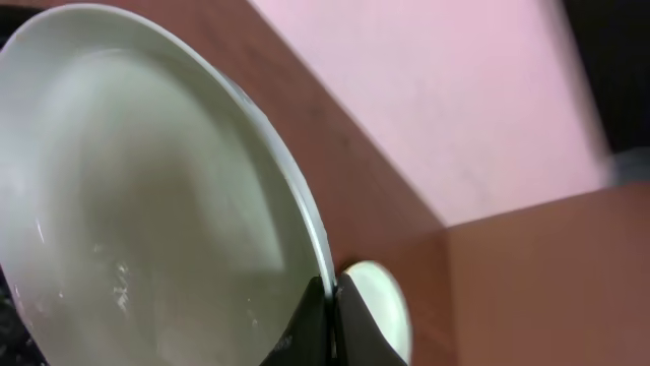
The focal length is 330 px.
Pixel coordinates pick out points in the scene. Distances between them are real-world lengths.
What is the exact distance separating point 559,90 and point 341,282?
664 mm

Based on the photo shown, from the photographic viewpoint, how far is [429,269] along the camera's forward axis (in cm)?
72.4

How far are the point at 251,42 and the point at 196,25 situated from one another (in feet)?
0.321

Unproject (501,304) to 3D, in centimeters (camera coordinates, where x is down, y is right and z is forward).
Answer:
(25.9, 37.7, 68.9)

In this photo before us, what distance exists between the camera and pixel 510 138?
0.661 m

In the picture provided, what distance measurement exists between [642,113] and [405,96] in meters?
0.414

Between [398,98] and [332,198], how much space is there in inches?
9.78

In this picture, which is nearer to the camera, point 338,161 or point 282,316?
point 282,316

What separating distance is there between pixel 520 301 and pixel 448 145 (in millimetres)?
351

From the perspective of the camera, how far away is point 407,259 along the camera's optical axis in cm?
66.9

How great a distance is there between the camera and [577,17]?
487mm

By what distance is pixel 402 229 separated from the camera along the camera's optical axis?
0.698 meters

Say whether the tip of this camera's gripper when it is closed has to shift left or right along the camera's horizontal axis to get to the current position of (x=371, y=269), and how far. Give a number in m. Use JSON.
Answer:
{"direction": "right", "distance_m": 0.080}

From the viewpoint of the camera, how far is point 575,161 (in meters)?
0.673

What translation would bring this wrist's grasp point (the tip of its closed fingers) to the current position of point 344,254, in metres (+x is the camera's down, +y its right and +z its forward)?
(0.080, 0.036, 0.423)

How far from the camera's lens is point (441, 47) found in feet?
1.796

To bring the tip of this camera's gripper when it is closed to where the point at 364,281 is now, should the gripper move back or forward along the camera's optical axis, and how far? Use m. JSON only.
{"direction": "forward", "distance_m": 0.412}

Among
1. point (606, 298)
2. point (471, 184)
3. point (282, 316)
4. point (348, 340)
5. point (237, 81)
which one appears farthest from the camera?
point (471, 184)

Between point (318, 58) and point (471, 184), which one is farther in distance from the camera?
point (471, 184)

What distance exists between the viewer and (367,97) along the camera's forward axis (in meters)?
0.645

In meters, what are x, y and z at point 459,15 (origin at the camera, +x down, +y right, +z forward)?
(-0.257, 0.213, 0.507)

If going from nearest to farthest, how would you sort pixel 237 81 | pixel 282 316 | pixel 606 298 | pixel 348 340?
pixel 348 340 → pixel 282 316 → pixel 237 81 → pixel 606 298

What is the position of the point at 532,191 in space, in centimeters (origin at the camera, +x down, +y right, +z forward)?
(2.3, 48.4, 75.1)

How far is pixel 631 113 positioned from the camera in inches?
22.99

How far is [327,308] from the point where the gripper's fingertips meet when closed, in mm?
16

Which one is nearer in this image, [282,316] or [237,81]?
[282,316]

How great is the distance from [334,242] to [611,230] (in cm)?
57.2
